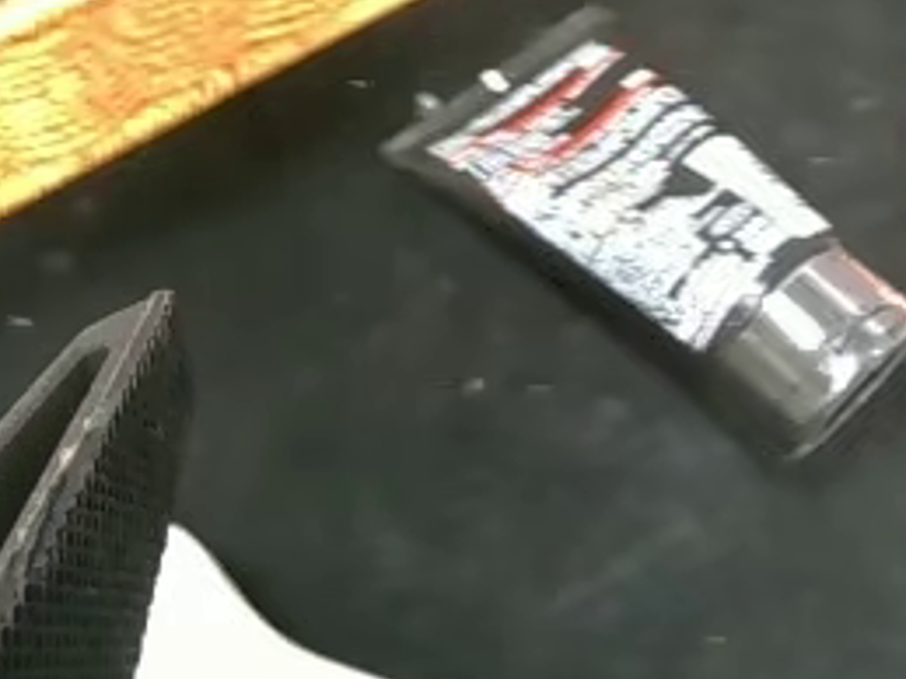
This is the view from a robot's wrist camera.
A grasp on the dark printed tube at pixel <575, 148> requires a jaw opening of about 4.9 cm.
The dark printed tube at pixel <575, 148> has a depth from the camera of 28.0 cm.
